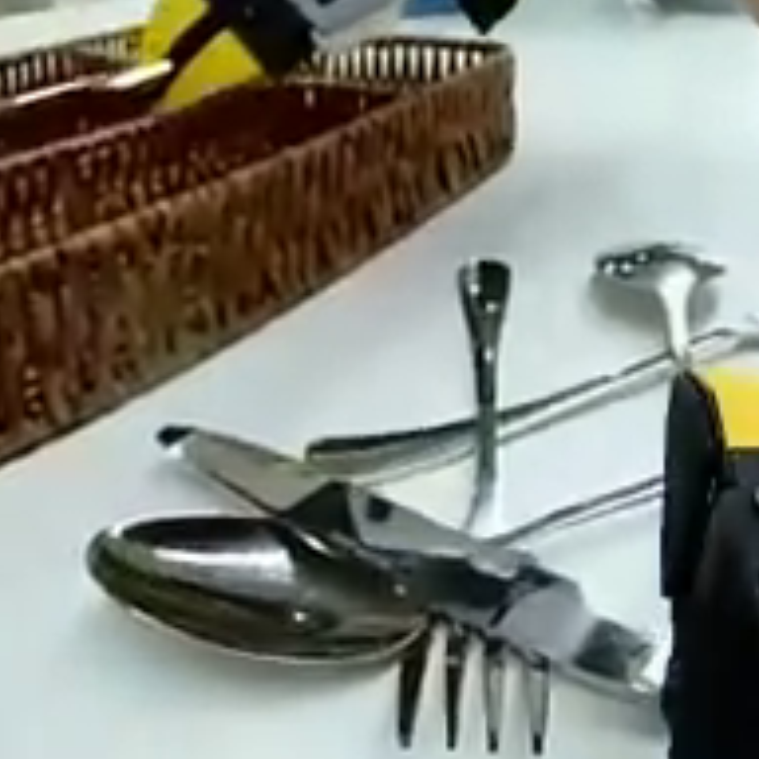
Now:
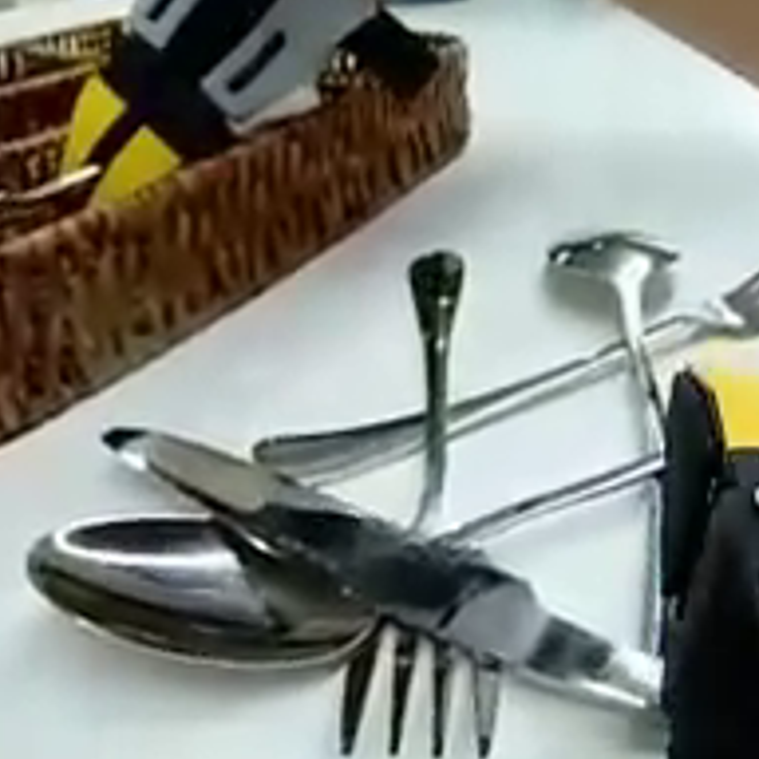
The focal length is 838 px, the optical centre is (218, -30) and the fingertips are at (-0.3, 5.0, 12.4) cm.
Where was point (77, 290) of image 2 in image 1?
[132, 287]
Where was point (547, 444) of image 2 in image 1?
[596, 451]
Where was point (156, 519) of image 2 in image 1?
[210, 517]
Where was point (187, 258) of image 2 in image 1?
[241, 259]
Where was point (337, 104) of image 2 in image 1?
[389, 109]
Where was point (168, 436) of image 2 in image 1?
[217, 436]
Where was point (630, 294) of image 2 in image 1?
[676, 305]
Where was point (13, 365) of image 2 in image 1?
[67, 360]
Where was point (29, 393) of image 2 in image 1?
[81, 388]
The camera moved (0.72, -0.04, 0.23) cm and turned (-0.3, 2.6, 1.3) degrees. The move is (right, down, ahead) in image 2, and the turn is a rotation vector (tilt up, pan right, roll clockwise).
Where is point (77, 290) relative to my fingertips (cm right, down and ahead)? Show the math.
Same point in image 1: (132, 287)
Lens distortion: too large to triangulate
Depth by eye ~ 21.0 cm
Right of the camera ~ -3.8 cm
Down from the camera ~ 8.5 cm
From the fingertips = (right, down, depth) - fingertips = (-3.8, 8.5, 21.0) - (-0.3, 5.0, 12.4) = (-3.5, 3.5, 8.6) cm
Is that point where the fingertips would close? no
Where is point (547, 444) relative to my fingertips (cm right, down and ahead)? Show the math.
Same point in image 1: (596, 451)
Lens distortion: too large to triangulate
Depth by eye ~ 16.3 cm
Right of the camera ~ 7.7 cm
Down from the camera ~ 11.1 cm
From the fingertips = (right, down, depth) - fingertips = (7.7, 11.1, 16.3) - (-0.3, 5.0, 12.4) = (8.0, 6.1, 3.9) cm
Is that point where the fingertips would close? no
